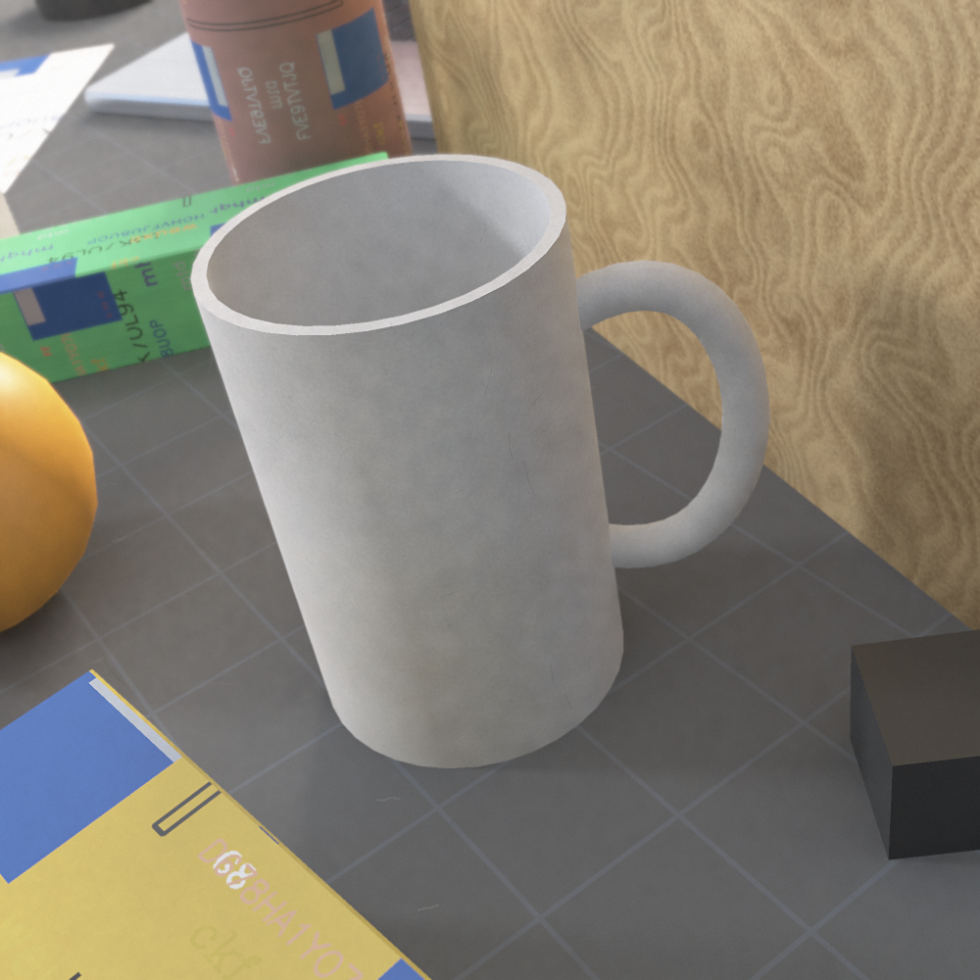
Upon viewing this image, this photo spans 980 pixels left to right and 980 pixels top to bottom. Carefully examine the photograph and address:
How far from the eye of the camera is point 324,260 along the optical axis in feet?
0.92

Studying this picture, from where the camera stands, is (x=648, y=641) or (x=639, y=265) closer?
(x=639, y=265)

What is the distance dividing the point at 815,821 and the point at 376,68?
1.108ft

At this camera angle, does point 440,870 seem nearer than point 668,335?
Yes

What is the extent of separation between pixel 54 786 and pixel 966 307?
0.614 feet

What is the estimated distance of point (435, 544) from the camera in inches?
9.66

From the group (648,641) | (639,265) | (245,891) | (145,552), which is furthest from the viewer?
(145,552)

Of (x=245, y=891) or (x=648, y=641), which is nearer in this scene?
(x=245, y=891)

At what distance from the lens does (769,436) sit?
13.50 inches

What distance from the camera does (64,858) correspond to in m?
0.19

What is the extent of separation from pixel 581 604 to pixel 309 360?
8.6 centimetres

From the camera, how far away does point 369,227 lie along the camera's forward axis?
28.0cm

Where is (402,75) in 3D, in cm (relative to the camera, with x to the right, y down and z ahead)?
(-4.2, -19.6, 61.2)

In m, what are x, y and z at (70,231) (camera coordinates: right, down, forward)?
(-0.150, -0.092, 0.460)

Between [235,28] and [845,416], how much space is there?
0.28 metres

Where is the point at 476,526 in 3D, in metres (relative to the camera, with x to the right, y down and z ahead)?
(-0.003, 0.007, 0.245)

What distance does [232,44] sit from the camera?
46.3cm

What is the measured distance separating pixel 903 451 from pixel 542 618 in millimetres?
92

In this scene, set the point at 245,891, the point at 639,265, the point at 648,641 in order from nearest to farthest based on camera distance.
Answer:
the point at 245,891 < the point at 639,265 < the point at 648,641

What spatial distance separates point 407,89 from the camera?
596 millimetres

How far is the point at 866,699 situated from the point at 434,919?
0.10 metres

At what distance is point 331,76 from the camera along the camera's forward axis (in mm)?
472

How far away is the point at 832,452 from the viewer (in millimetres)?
317
